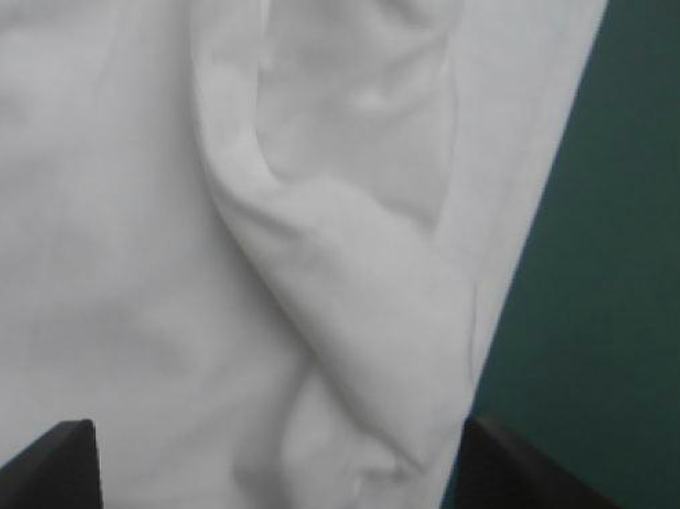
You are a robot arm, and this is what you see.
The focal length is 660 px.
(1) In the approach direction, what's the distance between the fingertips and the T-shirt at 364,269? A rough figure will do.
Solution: About 11 cm.
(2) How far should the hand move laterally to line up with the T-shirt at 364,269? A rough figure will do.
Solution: Right 3 cm.
